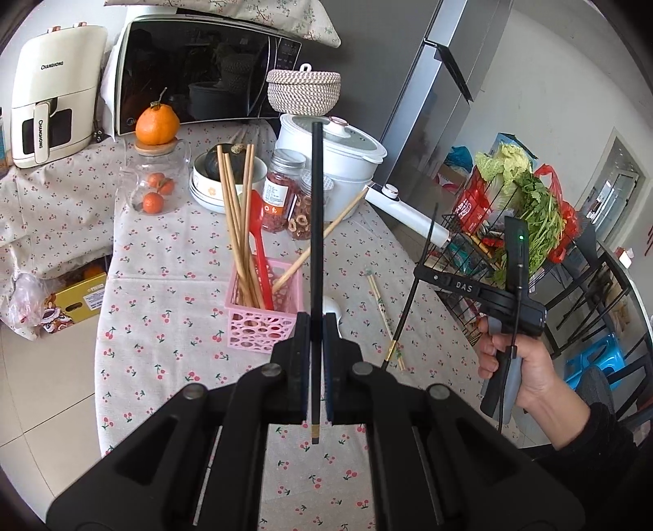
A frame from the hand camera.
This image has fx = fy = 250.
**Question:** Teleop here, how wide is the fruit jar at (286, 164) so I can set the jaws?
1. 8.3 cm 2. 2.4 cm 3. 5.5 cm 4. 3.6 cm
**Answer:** 3

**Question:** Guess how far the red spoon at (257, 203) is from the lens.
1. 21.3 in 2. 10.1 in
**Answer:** 2

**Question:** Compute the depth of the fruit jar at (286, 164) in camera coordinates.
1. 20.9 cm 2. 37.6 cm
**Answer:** 2

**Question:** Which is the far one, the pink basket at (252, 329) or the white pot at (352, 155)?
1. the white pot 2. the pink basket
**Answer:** 1

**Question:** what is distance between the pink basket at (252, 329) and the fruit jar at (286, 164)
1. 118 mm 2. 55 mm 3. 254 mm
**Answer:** 3

